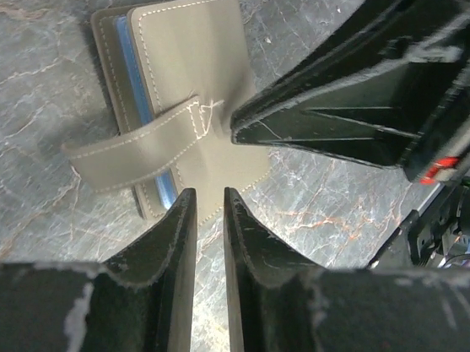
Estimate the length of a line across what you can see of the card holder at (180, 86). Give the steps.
Physical size: about 8.1 cm
Opposite edges: (143, 6), (172, 195)
Size in pixels = sqrt((172 - 143)^2 + (195 - 6)^2) = 191 px
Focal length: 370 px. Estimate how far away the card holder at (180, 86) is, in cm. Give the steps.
Depth = focal length * physical size / size in pixels = 370 * 8.1 / 191 = 15.7 cm
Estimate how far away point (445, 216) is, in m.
0.391
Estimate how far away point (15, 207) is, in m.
0.152
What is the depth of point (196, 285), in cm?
21.5
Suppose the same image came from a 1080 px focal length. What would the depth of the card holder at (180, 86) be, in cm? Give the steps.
Depth = focal length * physical size / size in pixels = 1080 * 8.1 / 191 = 45.8 cm
